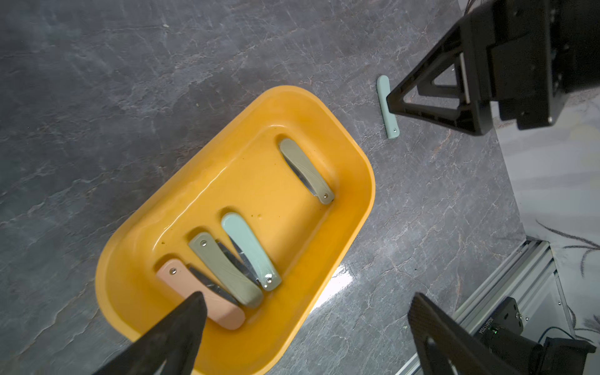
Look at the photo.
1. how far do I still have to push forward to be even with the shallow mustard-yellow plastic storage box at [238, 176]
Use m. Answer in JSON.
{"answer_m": 0.161}
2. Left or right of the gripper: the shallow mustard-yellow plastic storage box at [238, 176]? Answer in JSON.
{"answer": "left"}
